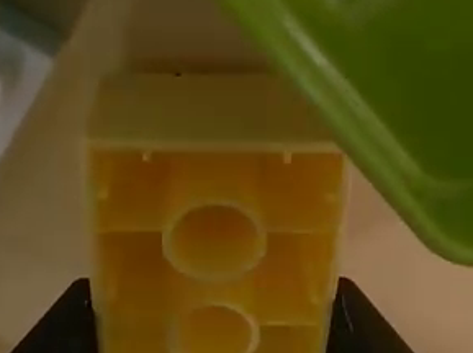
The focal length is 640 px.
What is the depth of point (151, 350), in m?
0.09
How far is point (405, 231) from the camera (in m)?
0.11
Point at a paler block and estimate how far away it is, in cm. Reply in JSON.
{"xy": [215, 169], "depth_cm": 7.8}
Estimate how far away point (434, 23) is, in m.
0.07
